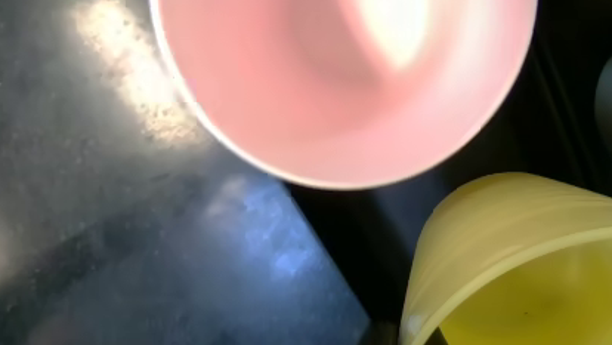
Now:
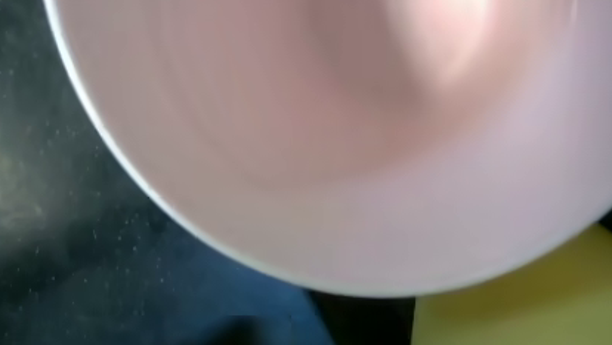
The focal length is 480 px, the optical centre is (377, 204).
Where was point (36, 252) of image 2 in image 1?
[75, 243]
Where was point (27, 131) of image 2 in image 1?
[63, 142]
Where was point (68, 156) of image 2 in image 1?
[98, 159]
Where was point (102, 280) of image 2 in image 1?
[133, 260]
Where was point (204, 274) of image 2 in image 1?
[217, 246]
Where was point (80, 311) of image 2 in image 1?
[116, 290]
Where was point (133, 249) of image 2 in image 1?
[157, 231]
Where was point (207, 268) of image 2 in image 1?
[219, 240]
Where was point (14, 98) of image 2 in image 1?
[51, 117]
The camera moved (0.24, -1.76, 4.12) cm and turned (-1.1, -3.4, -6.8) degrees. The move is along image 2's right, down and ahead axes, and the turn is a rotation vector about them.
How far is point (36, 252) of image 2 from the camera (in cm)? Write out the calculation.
In image 1: (75, 243)
Lens distortion: small
Without the rotation = (75, 243) rotated by (1.1, 3.4, 6.8) degrees = (112, 199)
Disparity in x = 112 − 36 = 76 px
Pixels from centre = 112 − 377 = -265 px
Depth = (focal length × move right − pixels from centre × move ahead) ÷ disparity = (480 × 0.24 − (-265) × 4.12) ÷ 76 = (115.2 − (-1091.8)) ÷ 76 = 1207 ÷ 76 = 15.9 cm
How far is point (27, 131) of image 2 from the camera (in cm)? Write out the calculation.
In image 1: (63, 142)
Lens distortion: small
Without the rotation = (63, 142) rotated by (1.1, 3.4, 6.8) degrees = (111, 101)
Disparity in x = 111 − 27 = 84 px
Pixels from centre = 111 − 377 = -266 px
Depth = (focal length × move right − pixels from centre × move ahead) ÷ disparity = (480 × 0.24 − (-266) × 4.12) ÷ 84 = (115.2 − (-1095.92)) ÷ 84 = 1211.12 ÷ 84 = 14.4 cm
